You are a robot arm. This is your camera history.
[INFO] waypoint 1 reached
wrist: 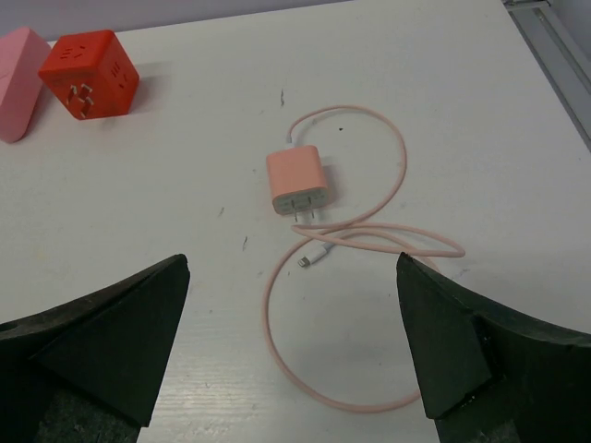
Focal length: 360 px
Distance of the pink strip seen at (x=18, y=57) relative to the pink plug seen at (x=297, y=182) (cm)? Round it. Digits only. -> 35
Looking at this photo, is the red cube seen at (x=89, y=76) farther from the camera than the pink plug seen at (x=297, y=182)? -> yes
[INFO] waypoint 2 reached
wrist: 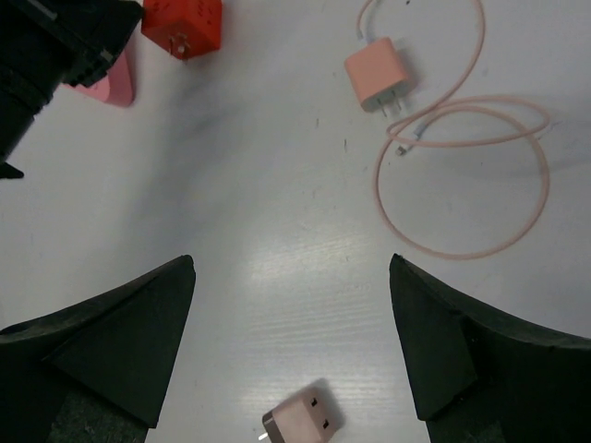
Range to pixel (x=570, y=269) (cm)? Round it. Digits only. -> 24
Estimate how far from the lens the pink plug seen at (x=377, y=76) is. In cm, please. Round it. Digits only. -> 29
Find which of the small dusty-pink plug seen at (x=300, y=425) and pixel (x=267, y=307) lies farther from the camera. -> pixel (x=267, y=307)
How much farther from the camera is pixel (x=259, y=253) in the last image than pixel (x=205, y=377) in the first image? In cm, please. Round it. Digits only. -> 12
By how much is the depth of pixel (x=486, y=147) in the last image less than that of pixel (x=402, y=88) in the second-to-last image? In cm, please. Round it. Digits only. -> 7
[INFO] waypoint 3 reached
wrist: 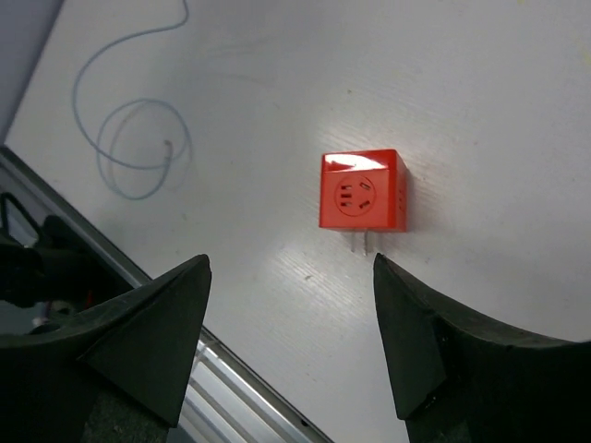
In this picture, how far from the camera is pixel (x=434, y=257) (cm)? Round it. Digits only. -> 30
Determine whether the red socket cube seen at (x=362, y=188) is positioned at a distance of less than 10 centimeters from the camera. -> no
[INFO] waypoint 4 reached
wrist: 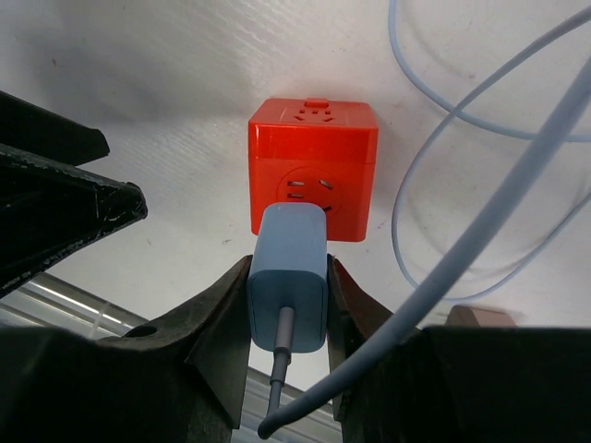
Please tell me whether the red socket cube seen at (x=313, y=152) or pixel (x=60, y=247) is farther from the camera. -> red socket cube seen at (x=313, y=152)
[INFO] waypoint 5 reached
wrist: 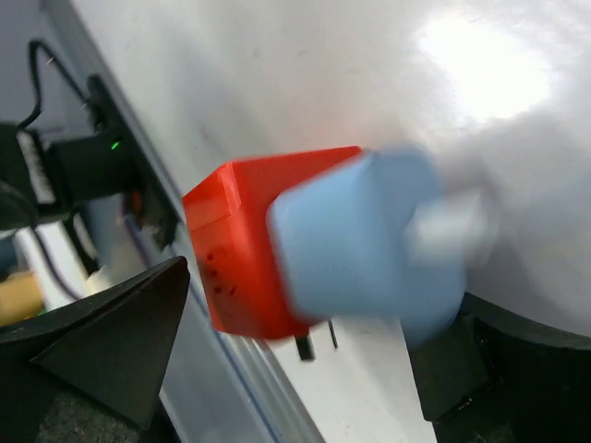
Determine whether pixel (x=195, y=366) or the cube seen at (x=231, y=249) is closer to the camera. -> cube seen at (x=231, y=249)
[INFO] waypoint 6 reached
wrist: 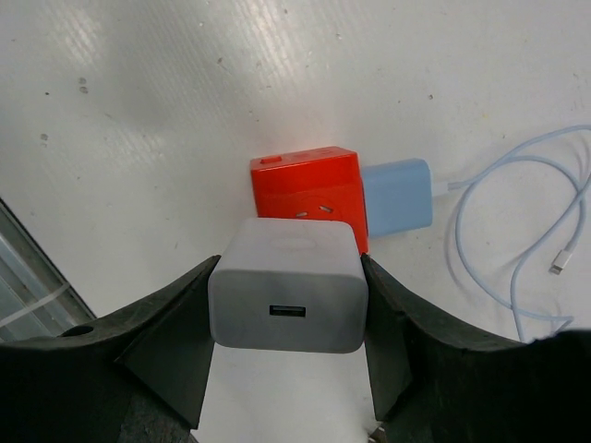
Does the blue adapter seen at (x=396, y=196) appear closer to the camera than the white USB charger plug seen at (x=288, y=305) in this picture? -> no
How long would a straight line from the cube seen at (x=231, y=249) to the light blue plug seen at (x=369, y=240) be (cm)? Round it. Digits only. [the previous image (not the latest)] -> 5
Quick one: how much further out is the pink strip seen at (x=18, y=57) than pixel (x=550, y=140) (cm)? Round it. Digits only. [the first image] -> 9
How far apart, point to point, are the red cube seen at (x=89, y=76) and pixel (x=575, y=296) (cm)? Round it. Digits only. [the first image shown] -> 42
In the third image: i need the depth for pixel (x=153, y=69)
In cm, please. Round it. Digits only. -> 46
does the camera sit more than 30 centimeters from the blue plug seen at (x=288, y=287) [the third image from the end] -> no
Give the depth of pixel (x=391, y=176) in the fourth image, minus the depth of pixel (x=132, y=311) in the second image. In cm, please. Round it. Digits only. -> 13
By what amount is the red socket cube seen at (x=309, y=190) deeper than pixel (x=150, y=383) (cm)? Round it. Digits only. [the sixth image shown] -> 11
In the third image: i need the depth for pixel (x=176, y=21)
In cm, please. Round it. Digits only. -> 45
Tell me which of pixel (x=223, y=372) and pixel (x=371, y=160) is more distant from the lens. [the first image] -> pixel (x=371, y=160)
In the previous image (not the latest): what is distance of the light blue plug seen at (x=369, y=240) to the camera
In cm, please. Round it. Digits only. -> 8
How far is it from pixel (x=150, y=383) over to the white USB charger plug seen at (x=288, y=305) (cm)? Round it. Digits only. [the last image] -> 5
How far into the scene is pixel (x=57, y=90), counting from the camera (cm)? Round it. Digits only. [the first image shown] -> 34
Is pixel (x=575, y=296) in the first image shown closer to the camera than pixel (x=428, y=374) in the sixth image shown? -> no
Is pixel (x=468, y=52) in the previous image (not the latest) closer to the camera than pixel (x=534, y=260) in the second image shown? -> yes
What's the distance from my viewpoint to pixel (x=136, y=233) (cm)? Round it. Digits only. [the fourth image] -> 26
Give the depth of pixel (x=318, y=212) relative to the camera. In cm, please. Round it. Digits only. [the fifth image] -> 9
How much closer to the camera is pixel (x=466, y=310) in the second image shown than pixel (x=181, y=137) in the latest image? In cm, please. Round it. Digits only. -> 15
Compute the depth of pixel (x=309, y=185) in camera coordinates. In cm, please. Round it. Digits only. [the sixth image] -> 19
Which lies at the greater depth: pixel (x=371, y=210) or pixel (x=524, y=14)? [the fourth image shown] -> pixel (x=371, y=210)
